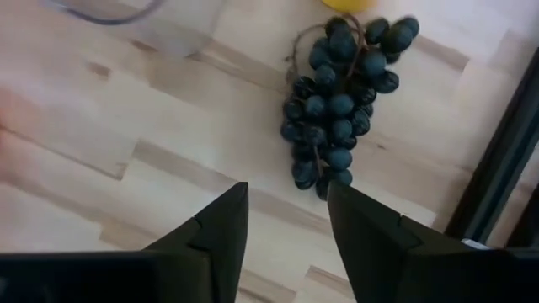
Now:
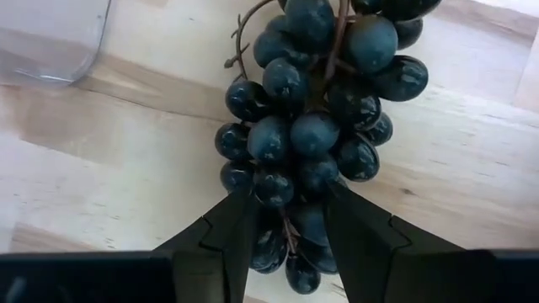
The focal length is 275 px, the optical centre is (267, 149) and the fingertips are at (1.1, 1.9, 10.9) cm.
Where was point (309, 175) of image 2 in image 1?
[338, 130]
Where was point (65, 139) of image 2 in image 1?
[177, 89]
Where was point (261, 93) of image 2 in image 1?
[311, 83]
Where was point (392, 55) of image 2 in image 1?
[383, 69]
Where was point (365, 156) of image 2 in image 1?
[363, 123]
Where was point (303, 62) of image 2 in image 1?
[336, 67]
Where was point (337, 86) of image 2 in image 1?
[353, 81]
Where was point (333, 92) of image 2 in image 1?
[352, 84]
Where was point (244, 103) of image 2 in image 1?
[302, 88]
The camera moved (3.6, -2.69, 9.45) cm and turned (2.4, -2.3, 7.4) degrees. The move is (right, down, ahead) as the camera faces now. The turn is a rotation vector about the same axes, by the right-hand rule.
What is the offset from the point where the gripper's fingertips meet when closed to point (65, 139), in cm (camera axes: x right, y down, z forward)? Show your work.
In image 1: (177, 89)
Lens distortion: small
Corrected for the turn = (177, 89) rotated by (-2.4, 2.3, -7.4) degrees = (184, 113)
Disparity in x = 184 - 65 = 119 px
Pixels from centre = 184 - 267 = -83 px
Depth = (focal length * move right - pixels from centre * move ahead) / disparity = (275 * 3.6 - (-83) * 9.45) / 119 = (990 - (-784.35)) / 119 = 1774.35 / 119 = 14.9 cm
Right of the camera: about -11.1 cm
Down from the camera: about -0.5 cm
Offset = (right, down, depth) - fingertips = (-11.1, -0.5, 14.9) - (1.1, 1.9, 10.9) = (-12.2, -2.4, 4.0) cm
Between the fingers? no
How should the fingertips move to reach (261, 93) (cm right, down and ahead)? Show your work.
In image 1: (311, 83)
Lens distortion: small
Corrected for the turn = (311, 83) rotated by (-2.4, 2.3, -7.4) degrees = (314, 89)
Disparity in x = 314 - 261 = 53 px
Pixels from centre = 314 - 267 = 47 px
Depth = (focal length * move right - pixels from centre * move ahead) / disparity = (275 * 3.6 - 47 * 9.45) / 53 = (990 - 444.15) / 53 = 545.85 / 53 = 10.3 cm
Right of the camera = (x - centre x) * depth / focal length = (261 - 267) * 10.3 / 275 = -0.2 cm
Down from the camera = (y - centre y) * depth / focal length = (93 - 149) * 10.3 / 275 = -2.1 cm
Offset = (right, down, depth) - fingertips = (-0.2, -2.1, 10.3) - (1.1, 1.9, 10.9) = (-1.3, -4.0, -0.6) cm
Between the fingers? no
